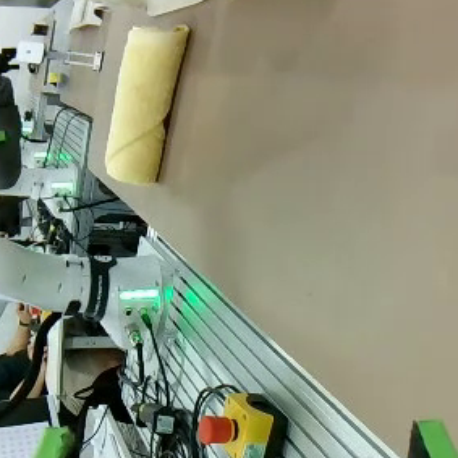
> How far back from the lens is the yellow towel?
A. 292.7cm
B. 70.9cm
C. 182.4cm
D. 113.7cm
B. 70.9cm
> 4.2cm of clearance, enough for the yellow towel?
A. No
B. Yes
A. No
